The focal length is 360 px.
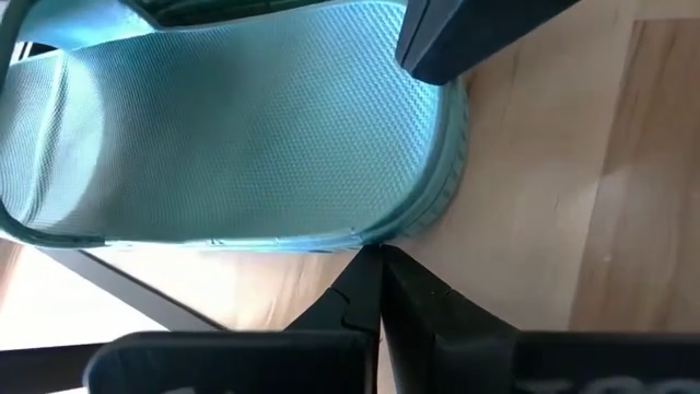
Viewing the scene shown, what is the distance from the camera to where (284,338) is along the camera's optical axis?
0.034m

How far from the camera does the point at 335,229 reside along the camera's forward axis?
0.348 feet

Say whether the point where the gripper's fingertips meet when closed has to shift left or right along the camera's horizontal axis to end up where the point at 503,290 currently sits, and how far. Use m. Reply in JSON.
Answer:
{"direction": "right", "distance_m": 0.031}

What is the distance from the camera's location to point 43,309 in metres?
0.192

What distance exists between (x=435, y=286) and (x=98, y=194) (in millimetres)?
136

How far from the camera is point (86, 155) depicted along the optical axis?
0.144 m

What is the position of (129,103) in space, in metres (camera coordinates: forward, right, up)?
(0.141, -0.090, 0.039)

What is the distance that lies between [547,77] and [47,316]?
0.847 ft

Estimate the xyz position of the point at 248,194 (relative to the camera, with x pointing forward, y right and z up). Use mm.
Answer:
(120, -35, 2)

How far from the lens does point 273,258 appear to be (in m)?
0.132

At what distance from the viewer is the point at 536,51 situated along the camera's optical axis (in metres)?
0.106

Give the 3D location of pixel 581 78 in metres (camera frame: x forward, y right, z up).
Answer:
(0.099, 0.064, 0.034)

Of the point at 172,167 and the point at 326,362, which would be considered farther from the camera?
the point at 172,167

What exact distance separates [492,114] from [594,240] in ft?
0.147

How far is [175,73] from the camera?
0.137m

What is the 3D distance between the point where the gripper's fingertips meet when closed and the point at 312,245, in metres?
0.023

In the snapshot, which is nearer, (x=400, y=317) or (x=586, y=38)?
(x=400, y=317)

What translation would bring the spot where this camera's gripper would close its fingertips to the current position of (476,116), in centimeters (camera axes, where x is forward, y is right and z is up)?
(0.0, 2.8, 4.5)

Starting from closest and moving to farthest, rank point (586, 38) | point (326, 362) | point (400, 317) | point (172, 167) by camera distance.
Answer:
point (326, 362) < point (400, 317) < point (586, 38) < point (172, 167)

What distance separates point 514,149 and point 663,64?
0.134ft

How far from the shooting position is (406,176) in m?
0.102

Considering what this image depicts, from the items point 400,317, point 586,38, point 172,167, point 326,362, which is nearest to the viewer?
point 326,362

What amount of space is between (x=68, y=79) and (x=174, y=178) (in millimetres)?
72

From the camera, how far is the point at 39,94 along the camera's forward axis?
151 millimetres

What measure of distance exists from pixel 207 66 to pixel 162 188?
0.161 feet

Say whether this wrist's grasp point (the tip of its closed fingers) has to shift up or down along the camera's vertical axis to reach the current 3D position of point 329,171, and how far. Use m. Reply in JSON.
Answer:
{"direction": "up", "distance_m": 0.028}

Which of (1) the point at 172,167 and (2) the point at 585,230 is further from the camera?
(1) the point at 172,167
